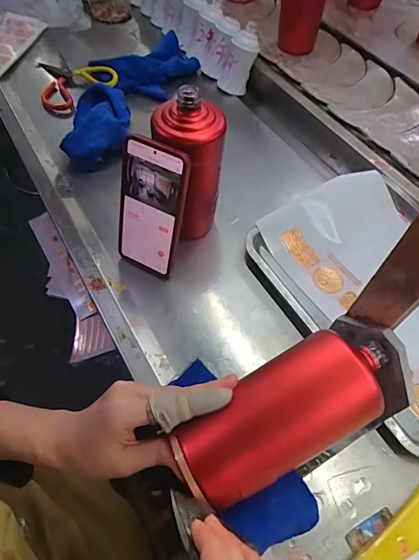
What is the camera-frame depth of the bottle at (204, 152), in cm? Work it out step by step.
Edge pixels: (170, 99), (208, 231)
Actual size parallel to the image plane ≈ 17.1 cm
Apparent size = sqrt((208 - 170)^2 + (231 - 99)^2) = 137 px
Focal length ≈ 380 px
Depth = focal length * actual size / apparent size = 380 * 17.1 / 137 = 47.4 cm
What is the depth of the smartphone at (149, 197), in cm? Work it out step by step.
Edge pixels: (159, 143), (140, 268)
Actual size parallel to the image plane ≈ 15.0 cm
Apparent size = sqrt((159 - 140)^2 + (268 - 143)^2) = 126 px
Depth = focal length * actual size / apparent size = 380 * 15.0 / 126 = 45.2 cm
